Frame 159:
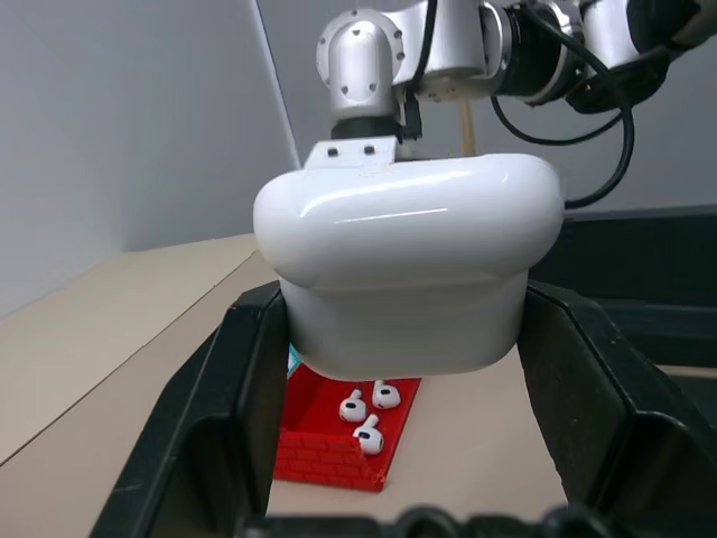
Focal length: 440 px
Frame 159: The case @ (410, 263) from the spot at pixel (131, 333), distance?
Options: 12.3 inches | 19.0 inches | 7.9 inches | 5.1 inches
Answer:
19.0 inches
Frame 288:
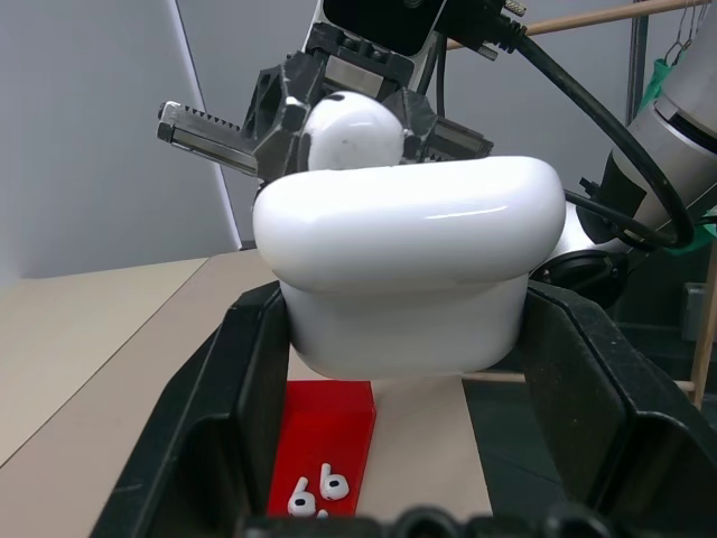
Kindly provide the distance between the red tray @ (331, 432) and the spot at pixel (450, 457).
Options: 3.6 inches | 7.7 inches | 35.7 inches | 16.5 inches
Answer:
3.6 inches
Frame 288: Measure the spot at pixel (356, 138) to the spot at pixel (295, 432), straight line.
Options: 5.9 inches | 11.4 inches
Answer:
11.4 inches
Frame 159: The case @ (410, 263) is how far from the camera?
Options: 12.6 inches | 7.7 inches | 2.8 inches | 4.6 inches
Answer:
2.8 inches
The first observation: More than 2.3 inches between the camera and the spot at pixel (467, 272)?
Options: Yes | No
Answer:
Yes
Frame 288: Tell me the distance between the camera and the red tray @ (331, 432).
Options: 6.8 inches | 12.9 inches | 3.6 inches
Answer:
12.9 inches
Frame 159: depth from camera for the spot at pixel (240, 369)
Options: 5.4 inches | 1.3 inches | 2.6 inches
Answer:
2.6 inches
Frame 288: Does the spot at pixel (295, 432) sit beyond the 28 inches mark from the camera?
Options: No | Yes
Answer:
No
